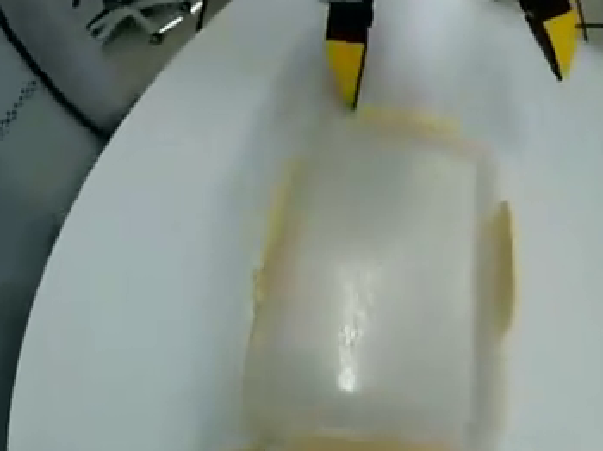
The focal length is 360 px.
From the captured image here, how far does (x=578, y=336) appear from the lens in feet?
0.47

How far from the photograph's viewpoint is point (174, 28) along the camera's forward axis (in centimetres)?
164.8

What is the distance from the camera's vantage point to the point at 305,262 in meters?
0.17

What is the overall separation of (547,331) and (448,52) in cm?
22.7

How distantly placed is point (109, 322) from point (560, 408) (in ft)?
0.75

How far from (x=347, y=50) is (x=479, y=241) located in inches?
4.85

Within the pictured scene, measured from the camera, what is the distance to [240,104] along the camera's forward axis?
22.4 centimetres

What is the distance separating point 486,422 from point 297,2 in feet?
1.16

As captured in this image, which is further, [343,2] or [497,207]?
[497,207]

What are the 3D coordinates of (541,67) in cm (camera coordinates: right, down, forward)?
(20.4, -16.0, 26.1)

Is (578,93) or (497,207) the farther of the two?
(578,93)

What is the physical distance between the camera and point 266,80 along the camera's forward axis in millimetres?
236

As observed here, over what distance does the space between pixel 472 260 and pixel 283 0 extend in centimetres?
28.9

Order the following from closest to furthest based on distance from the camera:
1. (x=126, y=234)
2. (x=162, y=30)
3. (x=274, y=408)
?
(x=274, y=408)
(x=126, y=234)
(x=162, y=30)

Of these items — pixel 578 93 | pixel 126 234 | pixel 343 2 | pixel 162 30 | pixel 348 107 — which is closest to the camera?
pixel 343 2

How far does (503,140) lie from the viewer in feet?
0.69

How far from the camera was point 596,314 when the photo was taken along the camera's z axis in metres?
0.15

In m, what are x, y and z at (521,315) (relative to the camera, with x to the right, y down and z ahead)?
(0.107, 0.042, 0.152)

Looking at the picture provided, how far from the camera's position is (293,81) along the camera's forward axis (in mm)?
234

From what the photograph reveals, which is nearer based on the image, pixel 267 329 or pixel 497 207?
pixel 267 329

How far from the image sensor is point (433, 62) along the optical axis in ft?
0.81

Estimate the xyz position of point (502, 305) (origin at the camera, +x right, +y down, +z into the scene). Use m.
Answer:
(0.097, 0.037, 0.155)

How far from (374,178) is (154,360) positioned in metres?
0.14
